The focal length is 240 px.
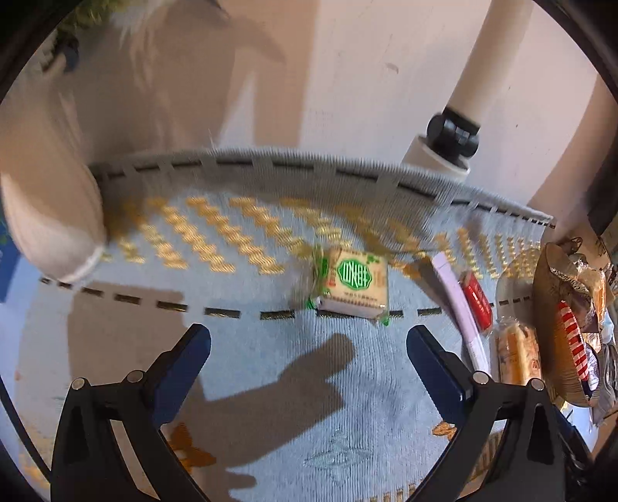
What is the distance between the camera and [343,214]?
6.80 inches

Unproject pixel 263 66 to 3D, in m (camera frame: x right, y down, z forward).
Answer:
(-0.033, -0.148, 0.138)

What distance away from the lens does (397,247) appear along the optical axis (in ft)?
0.565

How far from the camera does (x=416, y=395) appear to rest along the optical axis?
5.31 inches

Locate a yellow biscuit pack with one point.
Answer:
(517, 353)

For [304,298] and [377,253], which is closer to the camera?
[304,298]

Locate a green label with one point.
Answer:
[355, 285]

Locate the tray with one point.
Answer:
(548, 320)

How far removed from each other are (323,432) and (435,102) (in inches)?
10.77

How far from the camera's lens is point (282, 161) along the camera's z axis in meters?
0.137

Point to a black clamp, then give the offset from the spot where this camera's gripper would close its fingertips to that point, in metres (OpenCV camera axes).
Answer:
[454, 133], offset (0.091, -0.111, -0.021)

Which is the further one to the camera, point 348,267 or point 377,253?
point 377,253

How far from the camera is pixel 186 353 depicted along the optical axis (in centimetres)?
8.1

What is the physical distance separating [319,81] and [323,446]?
0.848 feet

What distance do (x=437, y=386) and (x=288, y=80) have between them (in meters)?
0.215

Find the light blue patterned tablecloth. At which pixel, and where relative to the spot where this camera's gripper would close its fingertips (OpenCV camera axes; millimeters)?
[270,370], offset (-22, 36, 7)

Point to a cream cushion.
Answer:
[46,216]

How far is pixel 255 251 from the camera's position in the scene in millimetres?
179

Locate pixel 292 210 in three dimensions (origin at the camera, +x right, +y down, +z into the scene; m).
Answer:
(-0.009, -0.035, 0.172)

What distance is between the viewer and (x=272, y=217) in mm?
175

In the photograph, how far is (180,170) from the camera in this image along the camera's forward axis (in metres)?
0.148

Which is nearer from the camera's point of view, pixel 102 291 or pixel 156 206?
pixel 102 291
